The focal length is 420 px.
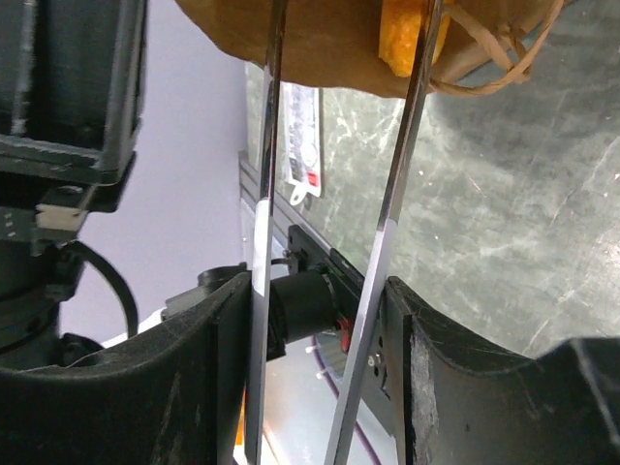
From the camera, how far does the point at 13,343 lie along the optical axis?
15.8 centimetres

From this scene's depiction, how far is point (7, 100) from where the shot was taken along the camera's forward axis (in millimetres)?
116

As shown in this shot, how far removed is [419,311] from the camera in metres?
0.103

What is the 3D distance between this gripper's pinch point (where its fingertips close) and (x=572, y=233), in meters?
0.127

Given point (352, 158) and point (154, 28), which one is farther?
point (154, 28)

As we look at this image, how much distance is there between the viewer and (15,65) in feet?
0.374

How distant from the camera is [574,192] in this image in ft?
0.605

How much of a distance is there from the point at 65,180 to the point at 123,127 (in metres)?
0.022

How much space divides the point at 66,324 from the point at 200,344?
628 millimetres

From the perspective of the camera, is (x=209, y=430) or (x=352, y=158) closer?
(x=209, y=430)

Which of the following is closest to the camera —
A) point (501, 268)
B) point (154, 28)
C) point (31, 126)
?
point (31, 126)

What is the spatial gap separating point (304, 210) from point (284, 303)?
0.400 ft

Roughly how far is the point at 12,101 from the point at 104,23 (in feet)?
0.106

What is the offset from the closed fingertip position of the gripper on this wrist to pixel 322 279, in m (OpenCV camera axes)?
(0.008, 0.027, 0.252)

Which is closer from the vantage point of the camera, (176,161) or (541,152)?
(541,152)

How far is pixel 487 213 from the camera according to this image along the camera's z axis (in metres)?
0.233

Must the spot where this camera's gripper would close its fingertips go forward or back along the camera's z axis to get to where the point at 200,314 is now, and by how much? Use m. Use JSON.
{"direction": "back", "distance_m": 0.043}

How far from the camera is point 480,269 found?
0.246 metres

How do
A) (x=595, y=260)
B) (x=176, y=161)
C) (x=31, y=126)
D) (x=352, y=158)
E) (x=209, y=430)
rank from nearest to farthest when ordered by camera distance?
1. (x=209, y=430)
2. (x=31, y=126)
3. (x=595, y=260)
4. (x=352, y=158)
5. (x=176, y=161)

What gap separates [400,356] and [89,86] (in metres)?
0.109

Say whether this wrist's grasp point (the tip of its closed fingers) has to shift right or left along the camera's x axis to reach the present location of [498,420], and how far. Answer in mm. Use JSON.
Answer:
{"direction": "right", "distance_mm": 19}

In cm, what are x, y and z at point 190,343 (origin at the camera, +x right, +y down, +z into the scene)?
(-2.4, 2.2, 8.6)

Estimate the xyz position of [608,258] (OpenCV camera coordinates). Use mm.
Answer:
(132, 11, 176)

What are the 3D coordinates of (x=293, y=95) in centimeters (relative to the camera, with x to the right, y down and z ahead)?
(-1.6, -13.7, 42.3)

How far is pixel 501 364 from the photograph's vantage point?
0.213ft

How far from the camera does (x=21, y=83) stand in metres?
0.114

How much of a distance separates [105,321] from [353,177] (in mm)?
483
